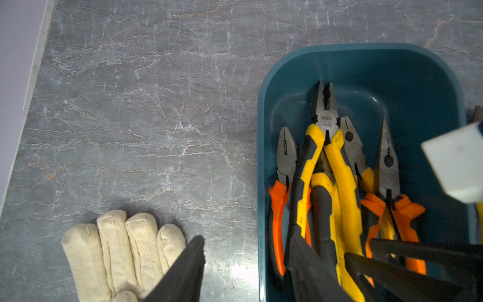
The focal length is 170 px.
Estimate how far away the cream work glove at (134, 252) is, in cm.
19.0
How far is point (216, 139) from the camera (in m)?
0.21
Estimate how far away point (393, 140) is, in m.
0.18
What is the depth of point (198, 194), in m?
0.21
